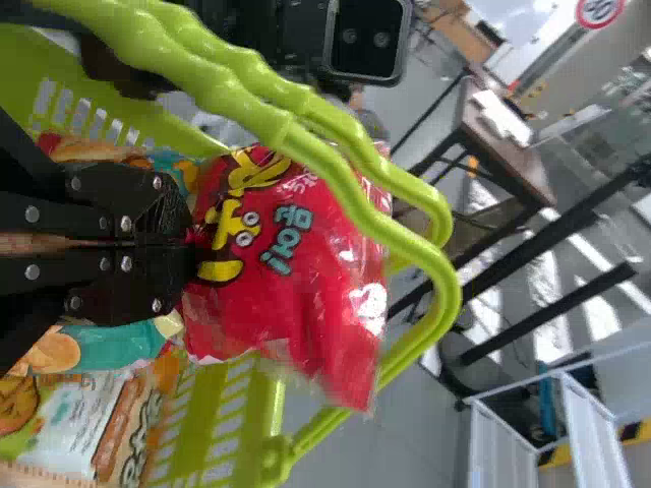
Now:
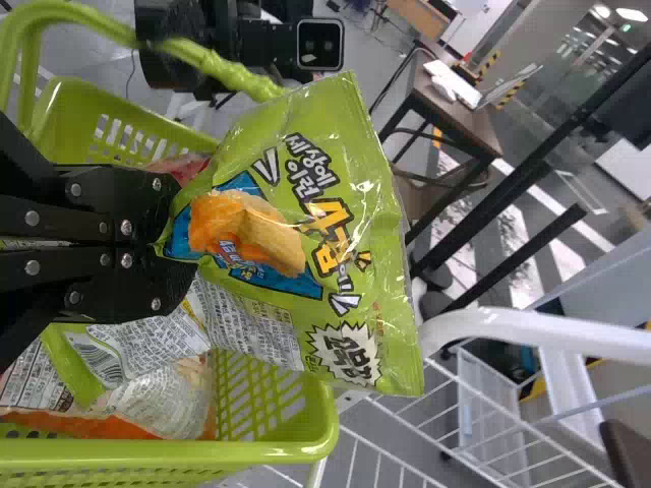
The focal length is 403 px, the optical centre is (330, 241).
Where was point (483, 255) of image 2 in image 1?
[511, 299]
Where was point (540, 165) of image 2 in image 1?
[588, 214]
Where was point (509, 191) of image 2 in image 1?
[549, 237]
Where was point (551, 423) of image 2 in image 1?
out of view
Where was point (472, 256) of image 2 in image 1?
[499, 298]
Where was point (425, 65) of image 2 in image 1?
[475, 95]
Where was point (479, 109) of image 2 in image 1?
[530, 149]
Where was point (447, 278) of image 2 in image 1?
[469, 319]
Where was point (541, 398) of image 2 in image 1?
[563, 469]
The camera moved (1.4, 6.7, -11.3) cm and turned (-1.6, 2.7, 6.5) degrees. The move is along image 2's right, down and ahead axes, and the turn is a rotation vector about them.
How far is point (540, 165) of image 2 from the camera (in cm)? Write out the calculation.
Match in image 1: (588, 214)
Lens distortion: small
Corrected for the turn = (588, 214) rotated by (1.6, -2.7, -6.5) degrees = (558, 176)
Parallax in x = 558 − 540 = 18 px
Pixels from centre = 558 − 330 = 228 px
Depth = (focal length × move right − pixels from centre × move ahead) / parallax = (403 × 1.4 − 228 × (-11.3)) / 18 = (564.2 − (-2576.4)) / 18 = 3140.6 / 18 = 174.5 cm
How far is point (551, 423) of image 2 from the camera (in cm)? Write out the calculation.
Match in image 1: out of view, so can't triangulate
Depth by eye ≈ 135.1 cm
